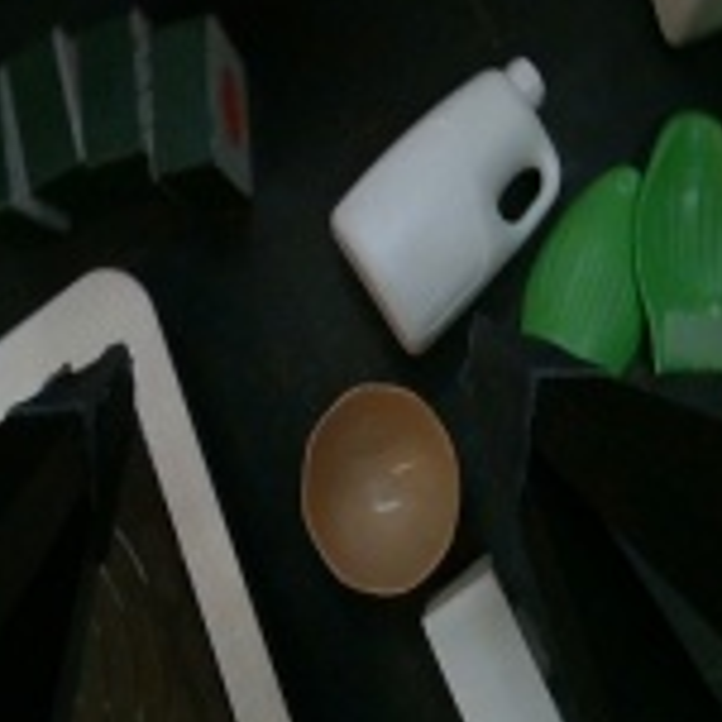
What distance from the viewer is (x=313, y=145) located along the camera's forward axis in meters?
0.250

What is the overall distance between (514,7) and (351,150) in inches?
2.44

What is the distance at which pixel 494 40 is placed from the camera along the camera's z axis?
24.3 centimetres

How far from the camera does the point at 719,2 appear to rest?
211 millimetres

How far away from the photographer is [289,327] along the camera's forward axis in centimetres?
24.7

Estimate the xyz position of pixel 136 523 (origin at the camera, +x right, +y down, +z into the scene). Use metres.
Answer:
(-0.067, 0.036, 0.221)

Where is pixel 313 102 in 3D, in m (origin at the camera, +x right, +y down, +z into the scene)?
(-0.016, -0.066, 0.251)

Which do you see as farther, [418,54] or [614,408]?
[418,54]

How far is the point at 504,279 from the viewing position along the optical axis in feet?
0.779

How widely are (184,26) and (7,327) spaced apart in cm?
11.0

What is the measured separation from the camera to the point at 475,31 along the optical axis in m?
0.244

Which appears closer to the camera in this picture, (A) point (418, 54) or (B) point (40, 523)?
(B) point (40, 523)

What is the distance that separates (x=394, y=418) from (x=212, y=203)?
0.082 meters

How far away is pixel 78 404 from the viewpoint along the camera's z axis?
0.113 meters

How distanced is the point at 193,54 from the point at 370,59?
6.1 cm

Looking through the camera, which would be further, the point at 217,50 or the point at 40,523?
the point at 217,50

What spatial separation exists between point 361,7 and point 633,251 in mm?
105

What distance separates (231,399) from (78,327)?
0.174 ft

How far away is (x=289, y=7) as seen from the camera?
0.255 m

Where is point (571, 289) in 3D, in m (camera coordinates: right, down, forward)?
(0.060, -0.016, 0.226)

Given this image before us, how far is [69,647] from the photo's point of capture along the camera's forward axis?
0.109 metres
